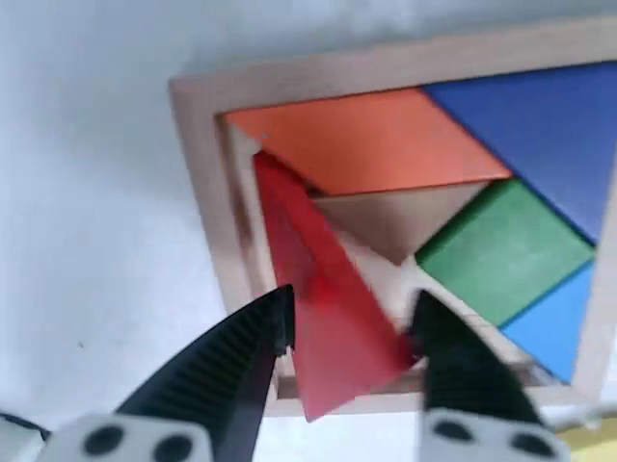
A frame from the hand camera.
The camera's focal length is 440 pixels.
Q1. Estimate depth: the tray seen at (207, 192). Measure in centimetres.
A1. Approximately 13.2 centimeters.

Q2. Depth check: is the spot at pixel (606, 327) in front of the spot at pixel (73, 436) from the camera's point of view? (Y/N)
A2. N.

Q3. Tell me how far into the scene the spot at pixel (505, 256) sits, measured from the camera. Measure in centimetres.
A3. Approximately 13.9 centimeters.

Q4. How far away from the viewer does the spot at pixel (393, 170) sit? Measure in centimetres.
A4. Approximately 12.6 centimeters.

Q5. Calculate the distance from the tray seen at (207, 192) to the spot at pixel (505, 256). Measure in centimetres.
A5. Approximately 9.5 centimeters.

